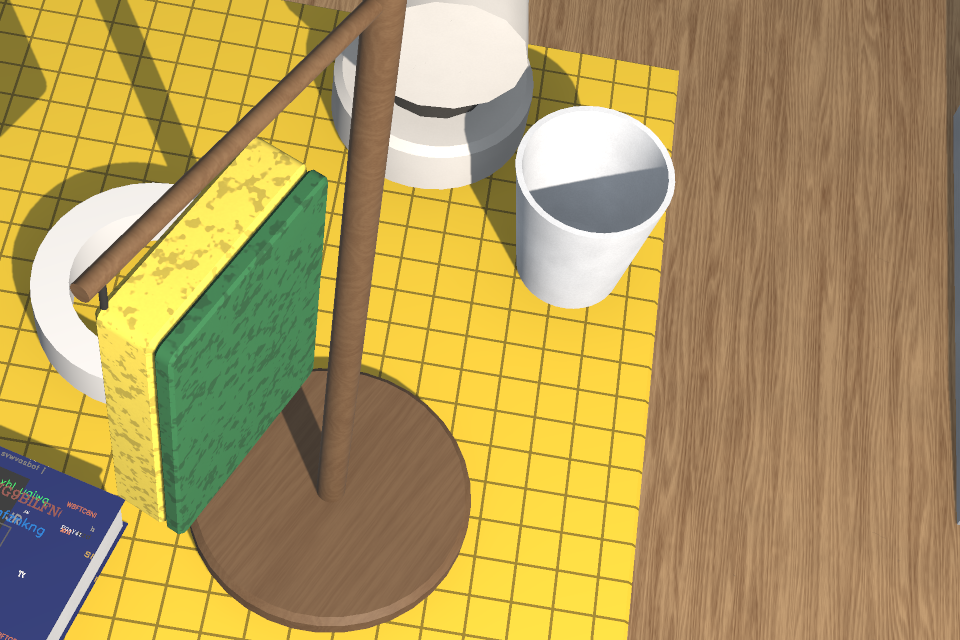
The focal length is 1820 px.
Can you tell how far the cup near column 589, row 193 is from the camera (centimetres)? Round it.
Answer: 89
Taking the sponge near column 213, row 332 as the reference, how far behind it is the surface at column 614, row 305 in depth (centimetres)? Round it.
Answer: 42
Quick one: depth of the surface at column 955, row 31 (centimetres)? Round it.
Answer: 224
